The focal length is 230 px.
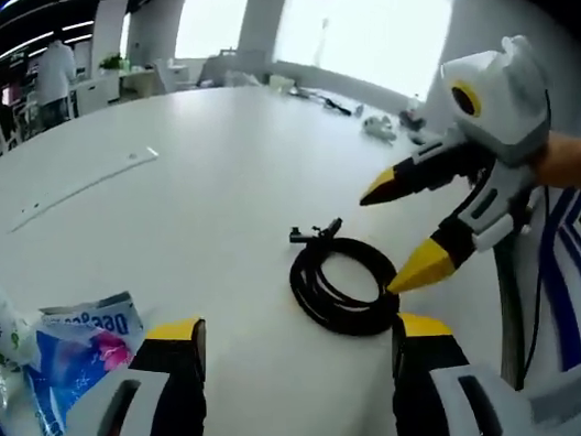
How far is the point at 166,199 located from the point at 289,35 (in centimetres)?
266.6

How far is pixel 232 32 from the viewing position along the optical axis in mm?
2353

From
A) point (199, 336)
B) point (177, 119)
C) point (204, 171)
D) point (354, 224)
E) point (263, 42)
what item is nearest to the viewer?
point (199, 336)

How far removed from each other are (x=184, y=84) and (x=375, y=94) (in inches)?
82.02

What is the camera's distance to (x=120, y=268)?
17.2cm

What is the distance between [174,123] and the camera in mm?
485

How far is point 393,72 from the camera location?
1.69 metres

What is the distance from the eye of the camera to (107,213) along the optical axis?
22.0cm

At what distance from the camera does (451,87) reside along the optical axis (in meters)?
0.11

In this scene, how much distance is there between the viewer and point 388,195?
0.20 metres

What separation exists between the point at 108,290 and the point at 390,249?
0.30 metres

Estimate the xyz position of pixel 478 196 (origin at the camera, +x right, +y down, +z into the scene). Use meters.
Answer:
(0.122, -0.015, 0.115)

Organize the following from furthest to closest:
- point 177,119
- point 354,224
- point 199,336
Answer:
point 177,119 → point 354,224 → point 199,336

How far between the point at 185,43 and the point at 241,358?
443.9cm

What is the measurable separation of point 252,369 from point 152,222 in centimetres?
18.4

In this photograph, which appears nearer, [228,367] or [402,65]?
[228,367]

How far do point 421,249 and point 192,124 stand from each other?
535mm

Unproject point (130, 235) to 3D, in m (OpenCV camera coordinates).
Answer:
(-0.170, 0.017, 0.205)

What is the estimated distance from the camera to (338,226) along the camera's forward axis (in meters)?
0.25

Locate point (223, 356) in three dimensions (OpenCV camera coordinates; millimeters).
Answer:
(-47, 97, 140)

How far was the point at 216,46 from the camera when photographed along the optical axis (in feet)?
8.49

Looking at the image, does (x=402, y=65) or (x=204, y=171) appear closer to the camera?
(x=204, y=171)

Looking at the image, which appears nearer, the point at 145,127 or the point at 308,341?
the point at 308,341
